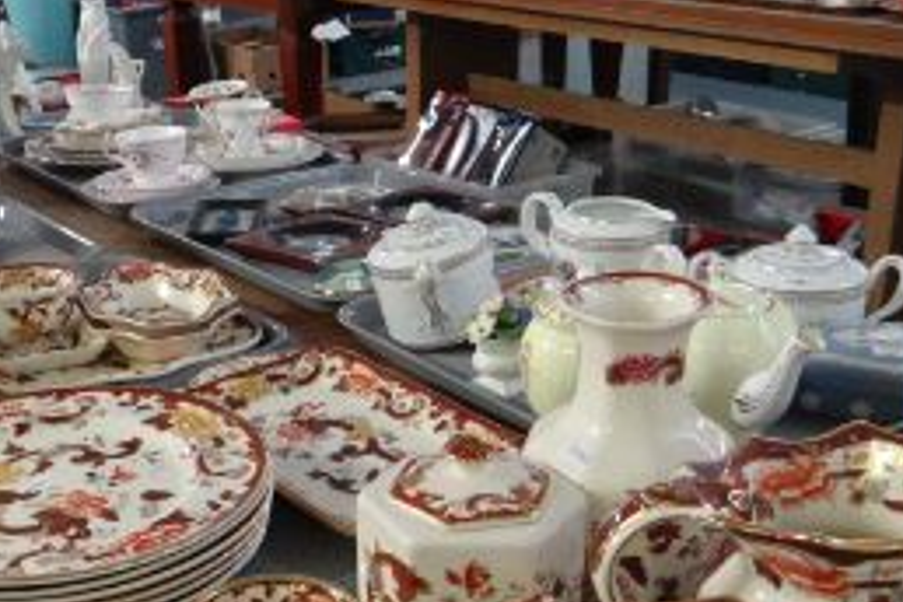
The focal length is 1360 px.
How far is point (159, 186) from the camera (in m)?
2.00
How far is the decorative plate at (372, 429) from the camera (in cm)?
124.6
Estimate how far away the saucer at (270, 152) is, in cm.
212.3
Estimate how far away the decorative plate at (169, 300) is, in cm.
148.1
